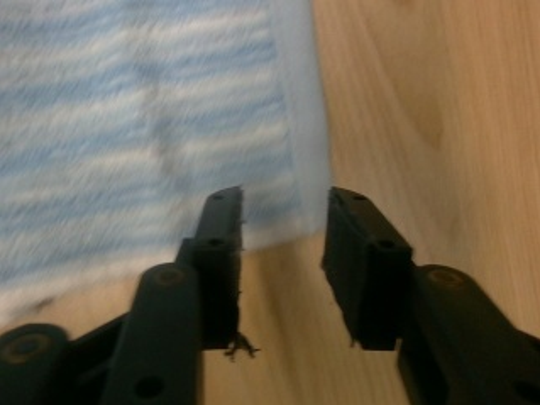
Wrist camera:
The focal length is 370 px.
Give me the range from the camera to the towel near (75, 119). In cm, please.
From where the picture was taken, the towel near (75, 119) is about 11.8 centimetres away.
